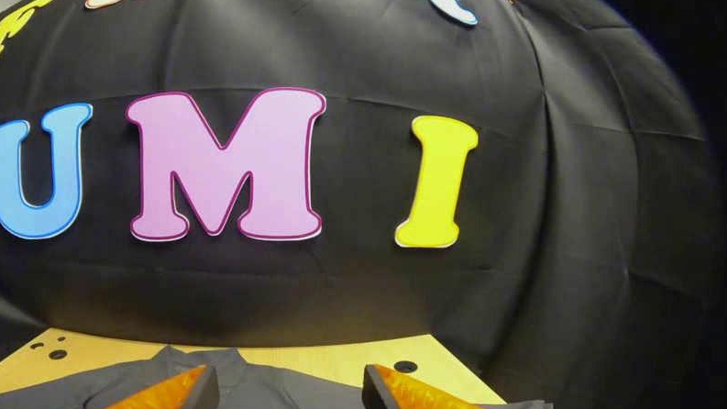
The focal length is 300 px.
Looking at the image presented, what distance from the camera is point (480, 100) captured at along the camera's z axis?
0.680 metres

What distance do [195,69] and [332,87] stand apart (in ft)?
0.876

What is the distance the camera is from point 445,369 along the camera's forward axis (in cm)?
59.5

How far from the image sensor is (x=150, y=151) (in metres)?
0.425

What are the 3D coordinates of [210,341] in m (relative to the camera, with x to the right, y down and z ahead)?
(-0.340, 0.358, 0.541)

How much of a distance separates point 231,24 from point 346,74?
26.7cm

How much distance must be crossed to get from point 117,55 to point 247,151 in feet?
1.290

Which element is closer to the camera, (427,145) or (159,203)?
(159,203)

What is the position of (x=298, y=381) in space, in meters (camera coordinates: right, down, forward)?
(-0.112, 0.407, 0.488)

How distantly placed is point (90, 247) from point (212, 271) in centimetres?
28.1

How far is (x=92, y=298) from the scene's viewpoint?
41.4cm

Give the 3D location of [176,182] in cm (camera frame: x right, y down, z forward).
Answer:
(-33.4, -5.5, 45.8)

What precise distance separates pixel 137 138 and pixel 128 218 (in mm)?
179

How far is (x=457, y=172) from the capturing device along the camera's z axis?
66.8 cm

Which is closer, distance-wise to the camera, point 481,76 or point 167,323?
point 167,323

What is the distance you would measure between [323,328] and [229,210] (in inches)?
15.11

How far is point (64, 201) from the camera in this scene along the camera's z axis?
35.8 centimetres

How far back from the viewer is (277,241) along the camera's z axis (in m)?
0.549

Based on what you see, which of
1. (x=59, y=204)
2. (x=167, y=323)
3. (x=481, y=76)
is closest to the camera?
(x=59, y=204)

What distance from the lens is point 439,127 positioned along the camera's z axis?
63.5 cm

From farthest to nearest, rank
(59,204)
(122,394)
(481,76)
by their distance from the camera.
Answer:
(481,76) → (59,204) → (122,394)

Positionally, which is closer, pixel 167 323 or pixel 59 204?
pixel 59 204

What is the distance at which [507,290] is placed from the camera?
807 mm
